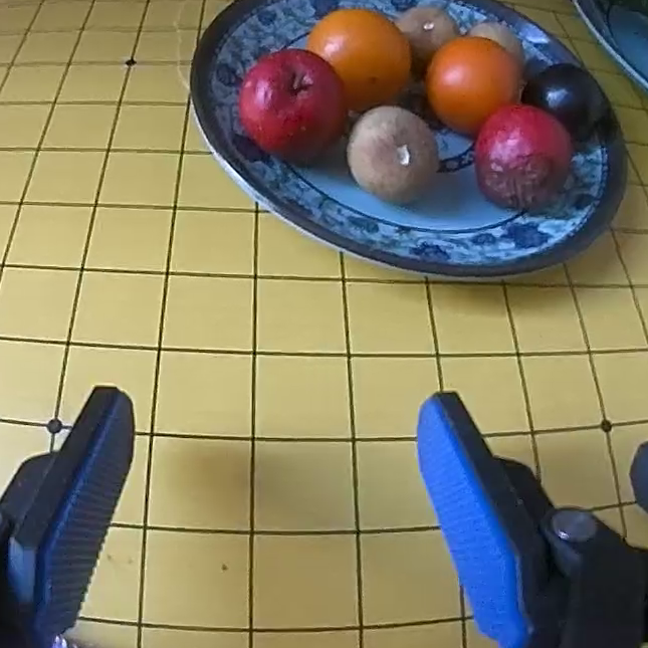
Measured against the red apple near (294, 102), the blue-patterned plate near (450, 234) falls to the right in the image.
Toward the blue-patterned plate near (450, 234), the red apple must move in the image in this vertical direction: down.
